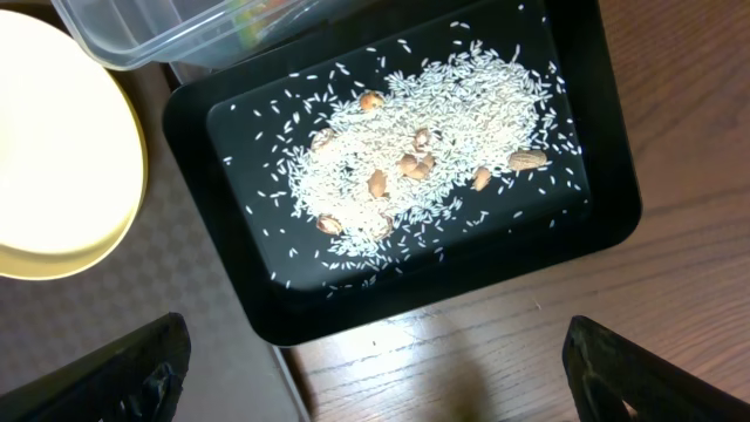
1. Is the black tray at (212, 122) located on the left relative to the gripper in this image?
yes
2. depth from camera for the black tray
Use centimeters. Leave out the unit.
27.5
